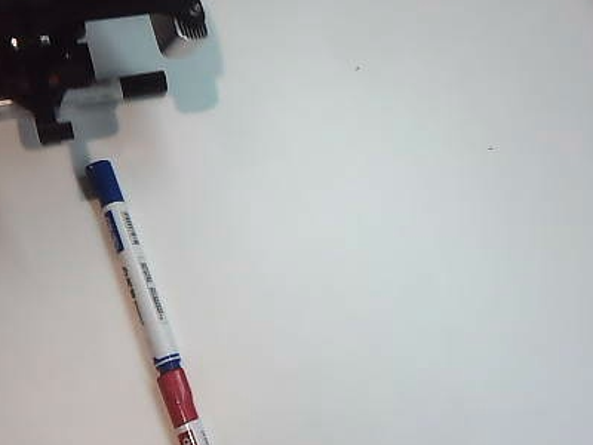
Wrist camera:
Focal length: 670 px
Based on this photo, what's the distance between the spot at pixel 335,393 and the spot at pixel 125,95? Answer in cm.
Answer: 24.7 centimetres
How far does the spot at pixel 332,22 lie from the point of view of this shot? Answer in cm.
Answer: 52.9 centimetres
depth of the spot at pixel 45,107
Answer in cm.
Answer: 39.6 centimetres
